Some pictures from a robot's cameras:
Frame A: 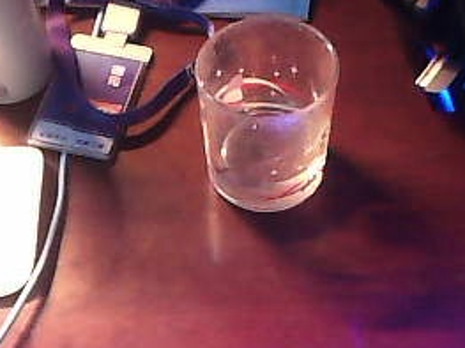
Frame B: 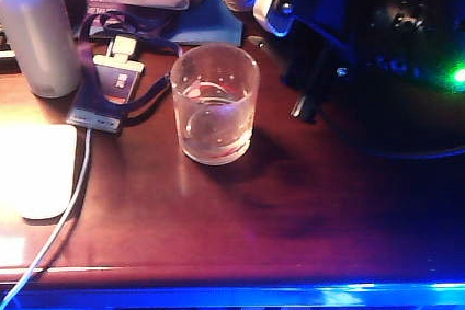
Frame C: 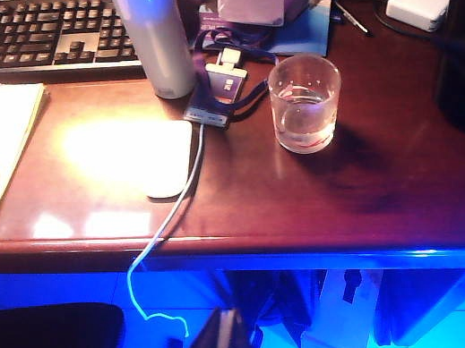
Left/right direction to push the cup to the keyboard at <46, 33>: left.
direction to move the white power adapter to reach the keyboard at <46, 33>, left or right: left
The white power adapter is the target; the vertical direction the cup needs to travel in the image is up.
